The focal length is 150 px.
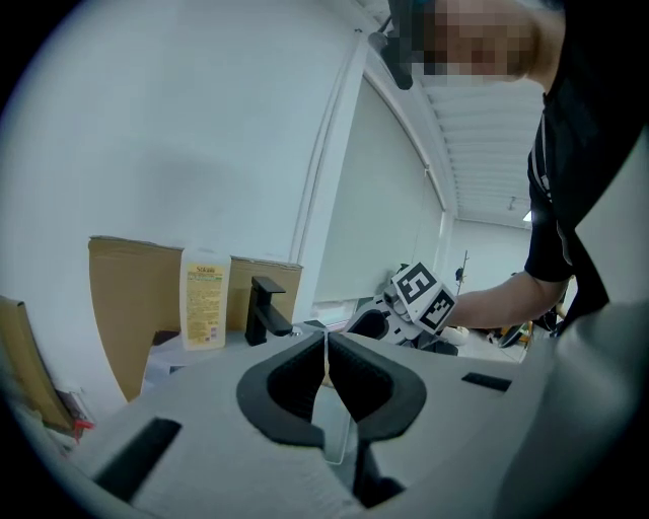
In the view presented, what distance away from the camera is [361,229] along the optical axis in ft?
3.533

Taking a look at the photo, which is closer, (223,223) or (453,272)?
(223,223)

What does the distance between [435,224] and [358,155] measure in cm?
255.7

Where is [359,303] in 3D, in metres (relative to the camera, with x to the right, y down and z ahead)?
(0.329, 0.437, 1.385)

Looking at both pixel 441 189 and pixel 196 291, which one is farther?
pixel 441 189

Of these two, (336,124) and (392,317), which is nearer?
(392,317)

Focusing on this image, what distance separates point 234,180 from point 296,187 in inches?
7.93

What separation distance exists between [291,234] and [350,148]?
30.88 inches

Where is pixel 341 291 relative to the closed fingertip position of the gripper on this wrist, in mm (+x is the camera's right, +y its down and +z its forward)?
(110, 187, 945)

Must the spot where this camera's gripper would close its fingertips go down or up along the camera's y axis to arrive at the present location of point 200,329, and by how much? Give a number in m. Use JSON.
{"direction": "down", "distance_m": 0.096}

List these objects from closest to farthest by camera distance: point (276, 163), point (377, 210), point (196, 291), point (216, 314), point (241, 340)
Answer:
point (196, 291)
point (216, 314)
point (241, 340)
point (276, 163)
point (377, 210)

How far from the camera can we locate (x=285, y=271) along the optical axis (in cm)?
47.5

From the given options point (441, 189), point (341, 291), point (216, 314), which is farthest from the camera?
point (441, 189)

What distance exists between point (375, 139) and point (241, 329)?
58.59 inches

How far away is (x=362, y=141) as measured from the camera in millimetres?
935

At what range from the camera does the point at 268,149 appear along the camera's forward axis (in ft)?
1.315

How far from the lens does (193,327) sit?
9.27 inches

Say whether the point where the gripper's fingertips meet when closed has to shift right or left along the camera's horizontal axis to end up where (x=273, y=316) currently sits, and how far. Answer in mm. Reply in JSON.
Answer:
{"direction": "left", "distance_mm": 114}

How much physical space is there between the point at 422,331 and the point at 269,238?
1.478 feet

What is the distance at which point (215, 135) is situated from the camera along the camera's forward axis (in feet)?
0.964

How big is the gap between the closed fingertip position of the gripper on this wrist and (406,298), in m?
0.148

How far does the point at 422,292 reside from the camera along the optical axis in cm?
18.7

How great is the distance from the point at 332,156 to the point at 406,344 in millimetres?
632

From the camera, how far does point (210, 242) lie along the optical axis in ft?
1.152

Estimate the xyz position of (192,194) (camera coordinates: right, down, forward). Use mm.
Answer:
(-334, -160, 298)

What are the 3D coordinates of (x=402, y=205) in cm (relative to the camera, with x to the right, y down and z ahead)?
(81.6, -54.9, 146.3)

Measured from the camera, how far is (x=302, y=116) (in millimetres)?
438
